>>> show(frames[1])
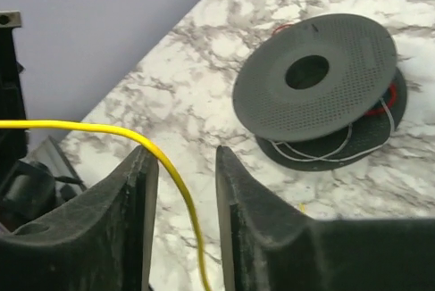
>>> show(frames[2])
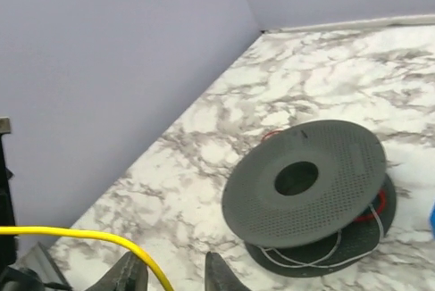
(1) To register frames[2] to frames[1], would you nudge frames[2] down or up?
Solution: up
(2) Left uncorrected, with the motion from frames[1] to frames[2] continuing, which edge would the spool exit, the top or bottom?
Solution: bottom
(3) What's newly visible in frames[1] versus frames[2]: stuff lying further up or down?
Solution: down
